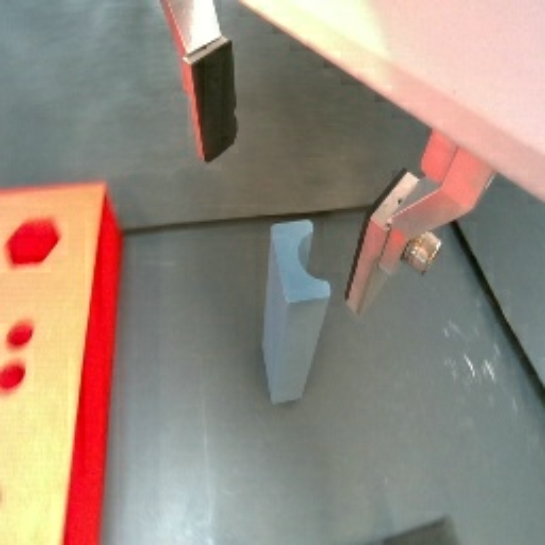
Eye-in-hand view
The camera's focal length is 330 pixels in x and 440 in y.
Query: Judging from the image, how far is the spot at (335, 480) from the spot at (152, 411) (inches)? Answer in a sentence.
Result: The distance separating the spot at (335, 480) and the spot at (152, 411) is roughly 5.1 inches.
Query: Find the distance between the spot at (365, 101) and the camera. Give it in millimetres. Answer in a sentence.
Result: Seen from the camera, the spot at (365, 101) lies at a depth of 305 millimetres.
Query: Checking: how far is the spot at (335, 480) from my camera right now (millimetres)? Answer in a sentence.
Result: From the viewpoint of this photo, the spot at (335, 480) is 217 millimetres away.
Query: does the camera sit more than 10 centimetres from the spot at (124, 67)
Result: yes
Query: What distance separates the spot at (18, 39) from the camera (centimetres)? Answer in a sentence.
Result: The distance between the lens and the spot at (18, 39) is 25.8 centimetres.
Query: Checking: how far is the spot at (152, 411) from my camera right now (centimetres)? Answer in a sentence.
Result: The distance from the camera to the spot at (152, 411) is 23.0 centimetres.
